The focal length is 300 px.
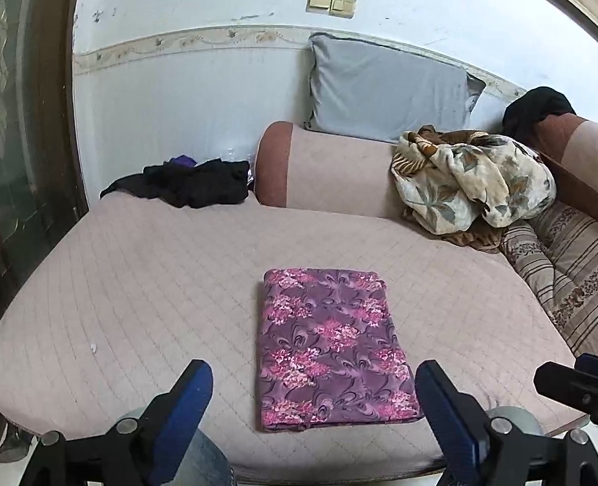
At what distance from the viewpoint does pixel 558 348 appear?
1.500ft

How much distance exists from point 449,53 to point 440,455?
1295 millimetres

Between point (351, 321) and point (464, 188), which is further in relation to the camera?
point (464, 188)

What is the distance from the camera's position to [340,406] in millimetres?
336

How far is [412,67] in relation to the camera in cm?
87.9

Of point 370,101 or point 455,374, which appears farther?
point 370,101

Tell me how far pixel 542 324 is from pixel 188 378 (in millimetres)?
778

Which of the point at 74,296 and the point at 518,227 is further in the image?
the point at 518,227

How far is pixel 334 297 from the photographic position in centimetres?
49.6

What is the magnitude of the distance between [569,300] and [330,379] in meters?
0.663

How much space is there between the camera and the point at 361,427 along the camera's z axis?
343mm

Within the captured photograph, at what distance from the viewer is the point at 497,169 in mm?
699

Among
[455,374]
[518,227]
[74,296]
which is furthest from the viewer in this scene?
[518,227]

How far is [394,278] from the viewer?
639 mm

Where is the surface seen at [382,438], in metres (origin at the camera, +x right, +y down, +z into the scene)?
(0.113, 0.264, 0.334)

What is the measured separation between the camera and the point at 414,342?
478 millimetres

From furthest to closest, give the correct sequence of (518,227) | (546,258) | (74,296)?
(518,227), (546,258), (74,296)

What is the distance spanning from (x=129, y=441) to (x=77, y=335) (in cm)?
49.9

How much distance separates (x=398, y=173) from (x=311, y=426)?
2.518ft

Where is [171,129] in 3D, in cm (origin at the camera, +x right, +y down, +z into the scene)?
(-51.6, -47.2, 108.8)

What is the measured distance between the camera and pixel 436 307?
1.859 feet

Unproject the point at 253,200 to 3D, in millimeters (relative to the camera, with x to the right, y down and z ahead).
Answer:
(-143, -133, 928)

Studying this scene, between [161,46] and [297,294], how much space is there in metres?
1.107
